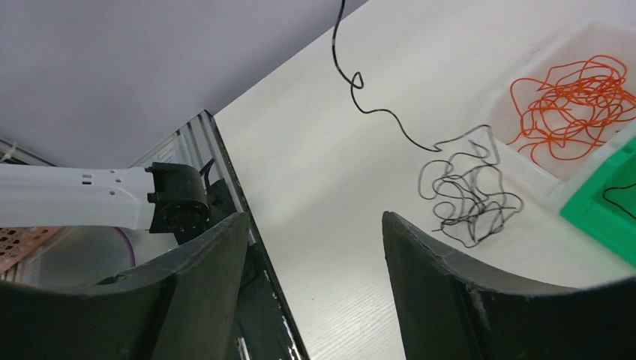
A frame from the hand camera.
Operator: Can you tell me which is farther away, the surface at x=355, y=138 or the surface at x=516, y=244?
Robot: surface at x=355, y=138
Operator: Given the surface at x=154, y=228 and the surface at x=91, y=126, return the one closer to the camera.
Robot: surface at x=154, y=228
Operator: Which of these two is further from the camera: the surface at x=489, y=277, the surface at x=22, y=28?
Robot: surface at x=22, y=28
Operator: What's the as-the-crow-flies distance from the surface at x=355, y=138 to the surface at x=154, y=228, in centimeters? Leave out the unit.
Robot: 30.0
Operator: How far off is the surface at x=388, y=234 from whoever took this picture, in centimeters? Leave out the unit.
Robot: 13.8
